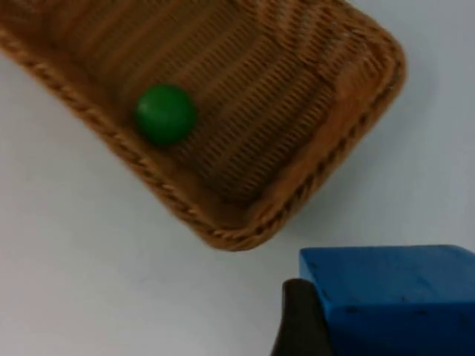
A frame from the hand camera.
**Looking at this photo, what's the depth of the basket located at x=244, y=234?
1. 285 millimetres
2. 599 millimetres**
1. 285 millimetres

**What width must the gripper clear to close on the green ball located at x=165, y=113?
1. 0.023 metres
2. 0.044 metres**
2. 0.044 metres

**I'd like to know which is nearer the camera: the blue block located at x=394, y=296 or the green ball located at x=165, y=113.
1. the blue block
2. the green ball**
1. the blue block

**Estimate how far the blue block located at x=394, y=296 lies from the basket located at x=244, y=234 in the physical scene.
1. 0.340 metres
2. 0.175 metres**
2. 0.175 metres

